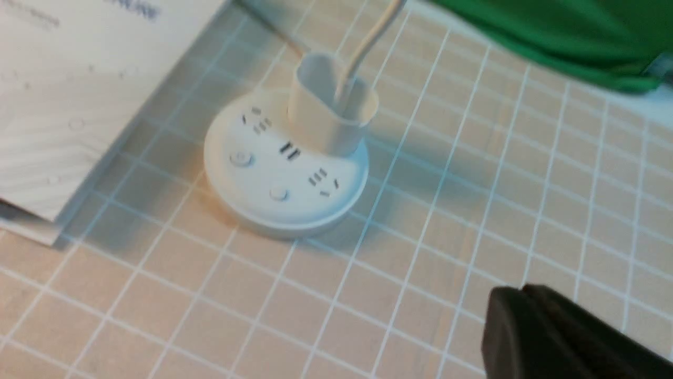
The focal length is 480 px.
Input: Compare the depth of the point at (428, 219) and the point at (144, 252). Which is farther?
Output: point at (428, 219)
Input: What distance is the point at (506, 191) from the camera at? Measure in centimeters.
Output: 44.6
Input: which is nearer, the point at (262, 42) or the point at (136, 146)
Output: point at (136, 146)
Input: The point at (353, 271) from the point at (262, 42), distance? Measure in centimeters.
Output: 23.9
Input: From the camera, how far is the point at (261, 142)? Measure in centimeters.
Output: 37.9
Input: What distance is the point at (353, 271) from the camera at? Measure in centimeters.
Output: 38.3
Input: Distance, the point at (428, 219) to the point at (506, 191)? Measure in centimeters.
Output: 8.7
